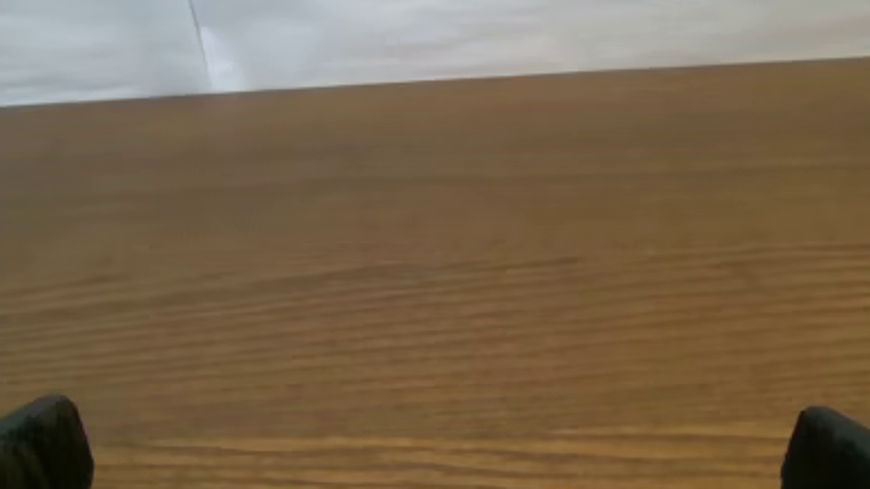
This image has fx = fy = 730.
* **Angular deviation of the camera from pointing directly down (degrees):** 54
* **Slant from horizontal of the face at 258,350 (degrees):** 0
